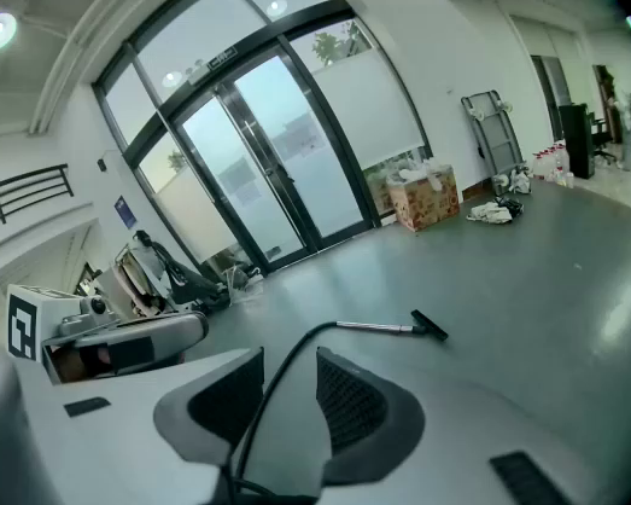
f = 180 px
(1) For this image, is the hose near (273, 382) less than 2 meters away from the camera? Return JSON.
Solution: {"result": true}
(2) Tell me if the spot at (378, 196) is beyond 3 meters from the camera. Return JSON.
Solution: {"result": false}
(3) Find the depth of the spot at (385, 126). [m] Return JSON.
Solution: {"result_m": 1.79}
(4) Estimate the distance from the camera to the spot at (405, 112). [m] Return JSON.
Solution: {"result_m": 1.72}
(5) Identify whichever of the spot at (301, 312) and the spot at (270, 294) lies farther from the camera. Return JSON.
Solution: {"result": "spot at (270, 294)"}
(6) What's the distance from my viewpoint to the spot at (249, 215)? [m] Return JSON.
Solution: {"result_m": 2.14}
